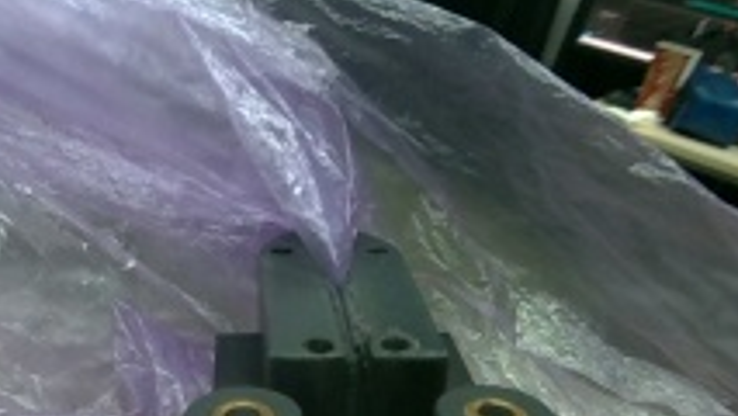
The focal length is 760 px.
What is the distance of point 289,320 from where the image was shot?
8.6cm

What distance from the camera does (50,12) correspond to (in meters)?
0.127

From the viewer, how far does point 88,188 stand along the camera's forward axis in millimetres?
122

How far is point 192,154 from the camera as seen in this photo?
0.123 m

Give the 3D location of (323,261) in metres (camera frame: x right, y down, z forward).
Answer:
(-0.006, 0.007, 0.102)

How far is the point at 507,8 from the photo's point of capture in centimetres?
209.5

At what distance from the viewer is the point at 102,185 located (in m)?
0.122

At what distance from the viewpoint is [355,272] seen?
10.1cm

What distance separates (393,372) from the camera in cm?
8.0

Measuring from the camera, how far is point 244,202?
0.118m
